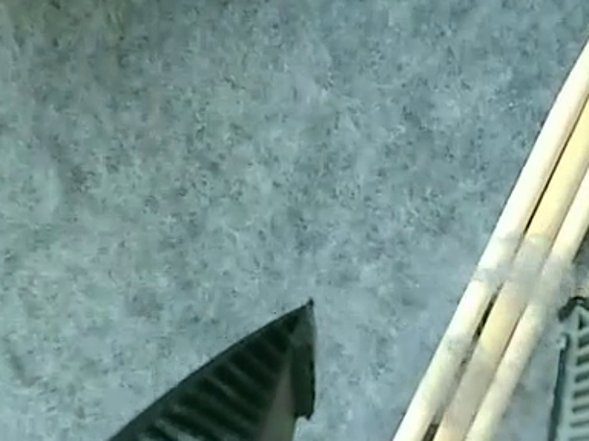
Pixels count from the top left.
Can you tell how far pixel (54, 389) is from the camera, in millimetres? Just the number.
177
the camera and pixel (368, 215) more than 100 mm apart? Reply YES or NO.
YES
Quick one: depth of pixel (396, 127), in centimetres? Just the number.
15.2
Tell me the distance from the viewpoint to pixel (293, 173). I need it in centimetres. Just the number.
15.8
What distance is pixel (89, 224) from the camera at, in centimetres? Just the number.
17.1
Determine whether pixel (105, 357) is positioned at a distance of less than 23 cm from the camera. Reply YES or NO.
YES
